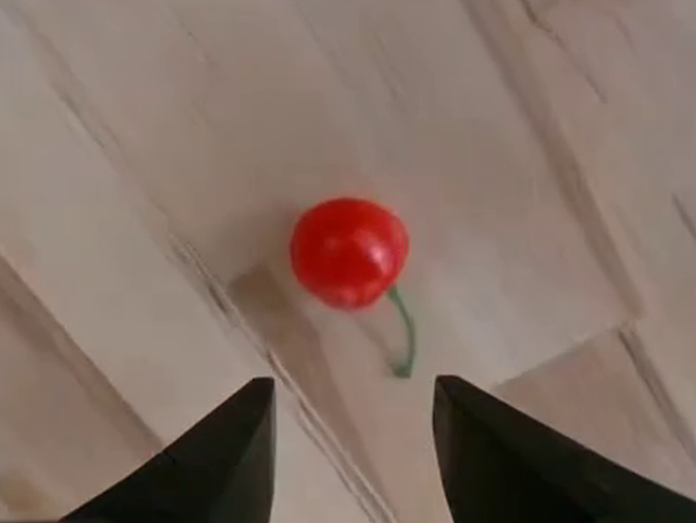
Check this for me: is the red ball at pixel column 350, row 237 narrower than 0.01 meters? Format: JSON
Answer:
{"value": false}
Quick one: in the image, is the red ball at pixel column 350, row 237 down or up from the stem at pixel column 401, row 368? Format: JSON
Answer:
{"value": "up"}
